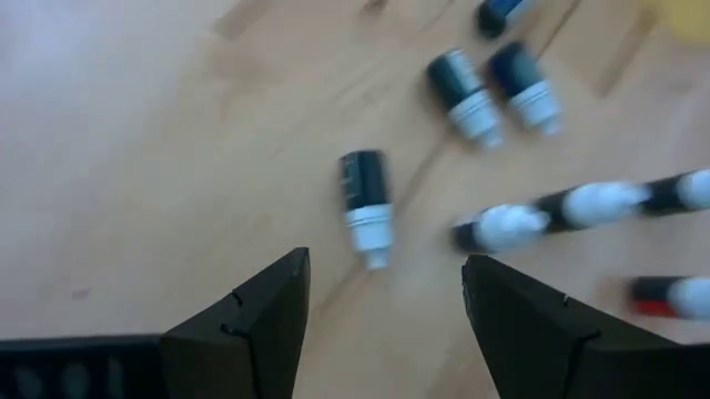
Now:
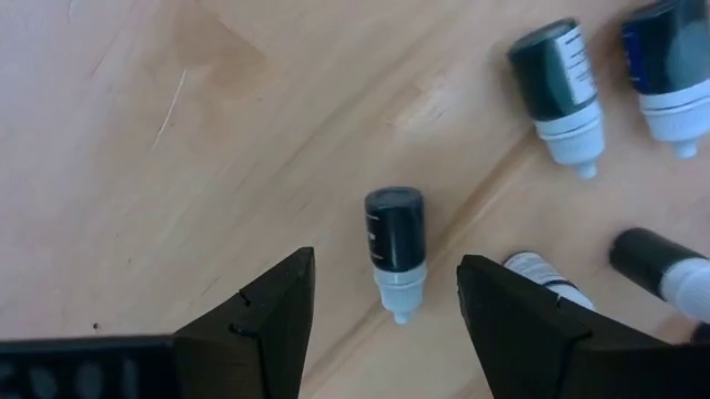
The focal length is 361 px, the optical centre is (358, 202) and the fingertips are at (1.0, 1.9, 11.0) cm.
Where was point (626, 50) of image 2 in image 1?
[493, 73]
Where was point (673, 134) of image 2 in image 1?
[534, 117]
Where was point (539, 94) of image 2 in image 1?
[446, 90]
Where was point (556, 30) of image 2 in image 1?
[450, 51]
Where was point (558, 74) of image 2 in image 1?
[453, 74]
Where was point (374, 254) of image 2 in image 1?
[351, 192]
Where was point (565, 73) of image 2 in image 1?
[457, 73]
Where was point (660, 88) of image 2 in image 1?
[516, 90]
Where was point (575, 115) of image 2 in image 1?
[469, 99]
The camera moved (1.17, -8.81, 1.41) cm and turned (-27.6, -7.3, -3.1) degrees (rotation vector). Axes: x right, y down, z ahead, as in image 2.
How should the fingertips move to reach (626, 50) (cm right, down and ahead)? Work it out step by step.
In image 1: (493, 73)
Lens distortion: small
With the camera's turn undone = (493, 73) rotated by (27.6, 7.3, 3.1) degrees = (634, -198)
Parallax in y = -198 - 50 = -248 px
Pixels from centre = -198 - 202 = -400 px
Depth = (focal length × move down - pixels from centre × move ahead) / parallax = (361 × (-8.81) - (-400) × 1.41) / (-248) = (-3180.41 - (-564)) / (-248) = -2616.41 / (-248) = 10.6 cm
Right of the camera ≈ 8.0 cm
Down from the camera ≈ -4.6 cm
Offset = (right, down, depth) - fingertips = (8.0, -4.6, 10.6) - (1.0, 1.9, 11.0) = (7.0, -6.5, -0.4) cm
Between the fingers? no
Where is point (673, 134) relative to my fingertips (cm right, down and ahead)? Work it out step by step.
In image 1: (534, 117)
Lens distortion: small
With the camera's turn undone = (534, 117) rotated by (27.6, 7.3, 3.1) degrees = (672, -114)
Parallax in y = -114 - 134 = -248 px
Pixels from centre = -114 - 202 = -316 px
Depth = (focal length × move down - pixels from centre × move ahead) / parallax = (361 × (-8.81) - (-316) × 1.41) / (-248) = (-3180.41 - (-445.56)) / (-248) = -2734.85 / (-248) = 11.0 cm
Right of the camera ≈ 9.8 cm
Down from the camera ≈ -2.1 cm
Offset = (right, down, depth) - fingertips = (9.8, -2.1, 11.0) - (1.0, 1.9, 11.0) = (8.8, -4.0, 0.0) cm
Between the fingers? no
